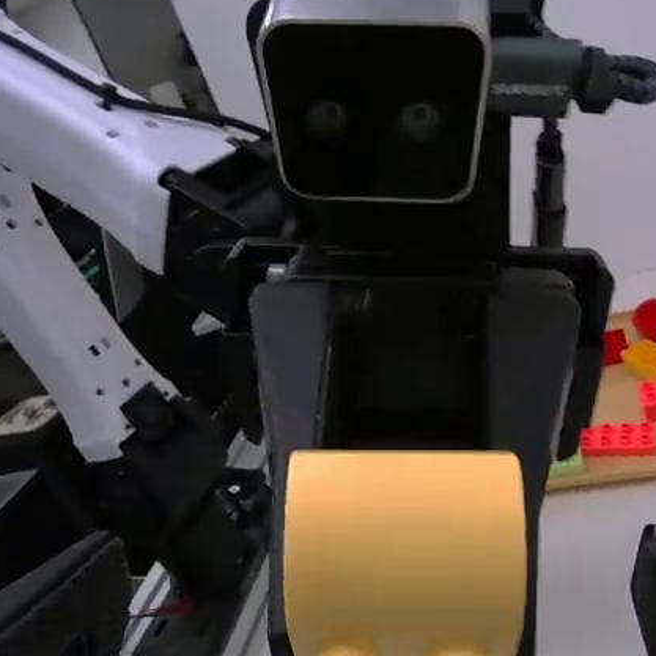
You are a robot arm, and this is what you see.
Reaching the paler yellow block at pixel column 406, row 557 means the fingers travel 0.3 centimeters to the right, 1.5 centimeters up and 1.4 centimeters back.
